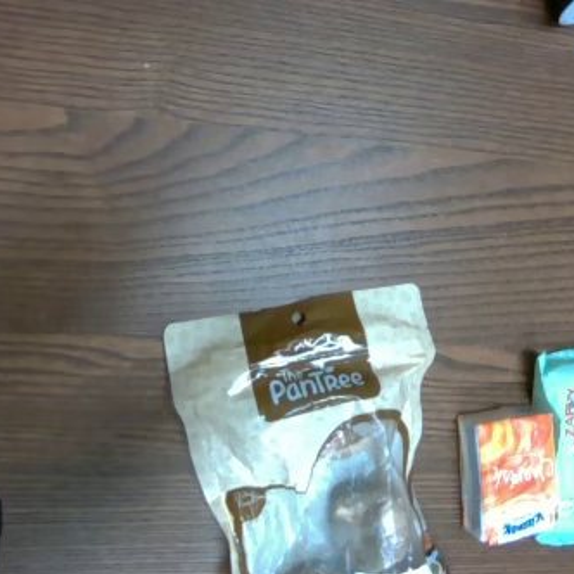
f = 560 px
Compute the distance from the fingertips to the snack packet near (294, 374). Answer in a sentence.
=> From the fingertips, the distance to the snack packet near (294, 374) comes to 21.4 cm.
